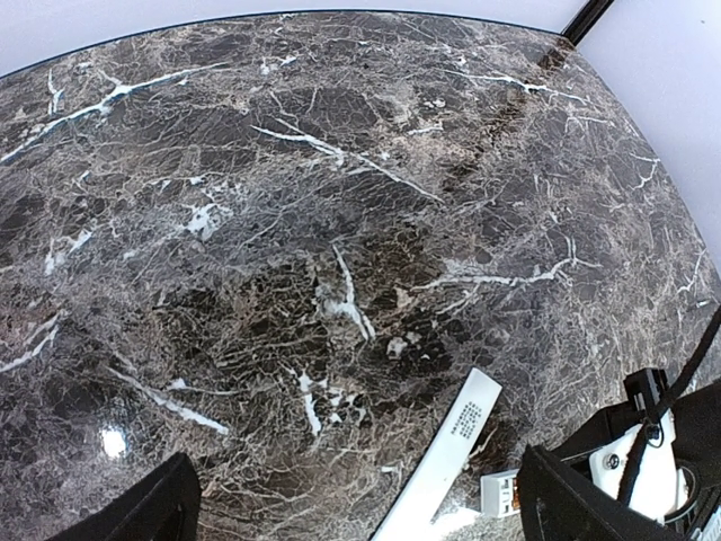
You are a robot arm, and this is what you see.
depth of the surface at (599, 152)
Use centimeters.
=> Somewhere near 43.3 centimeters.
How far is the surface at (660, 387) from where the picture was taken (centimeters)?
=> 16.9 centimeters.
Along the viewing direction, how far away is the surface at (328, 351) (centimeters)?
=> Looks like 24.6 centimeters.
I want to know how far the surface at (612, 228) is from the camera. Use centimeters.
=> 37.8 centimeters.
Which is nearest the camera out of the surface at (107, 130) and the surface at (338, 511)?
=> Should be the surface at (338, 511).
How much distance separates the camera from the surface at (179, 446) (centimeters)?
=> I'd say 19.9 centimeters.
